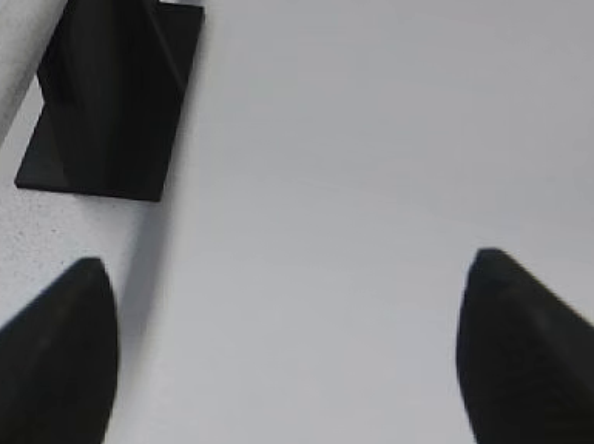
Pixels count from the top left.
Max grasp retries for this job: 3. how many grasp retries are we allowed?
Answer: Up to 3 grasp retries are allowed.
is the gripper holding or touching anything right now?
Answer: nothing visible
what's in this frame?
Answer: A mostly bare pale grey-white surface with a black flat-based object at the upper left and two dark, blurry gripper fingers at the lower corners.
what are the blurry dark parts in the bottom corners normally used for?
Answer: grasping objects
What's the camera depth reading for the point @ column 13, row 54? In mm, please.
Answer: Close to 271 millimeters.
